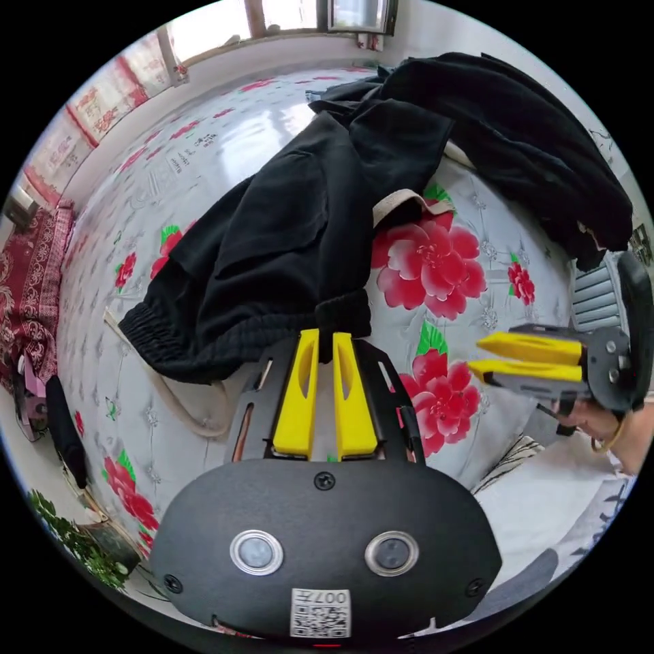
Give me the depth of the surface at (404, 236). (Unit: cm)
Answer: The camera is 20.2 centimetres from the surface at (404, 236).
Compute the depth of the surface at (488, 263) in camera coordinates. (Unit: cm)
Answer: The depth is 19.6 centimetres.
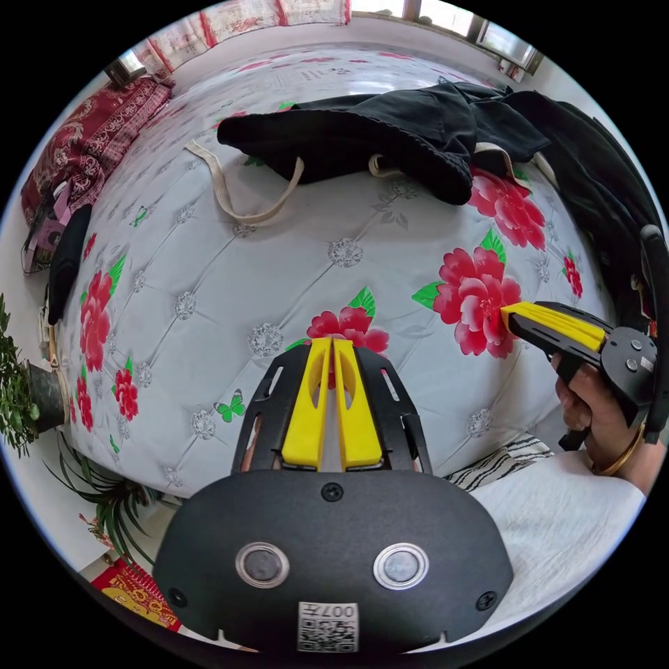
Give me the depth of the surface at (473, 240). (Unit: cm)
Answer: The camera is 15.9 centimetres from the surface at (473, 240).
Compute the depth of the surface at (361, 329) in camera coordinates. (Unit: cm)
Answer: The depth is 15.5 centimetres.
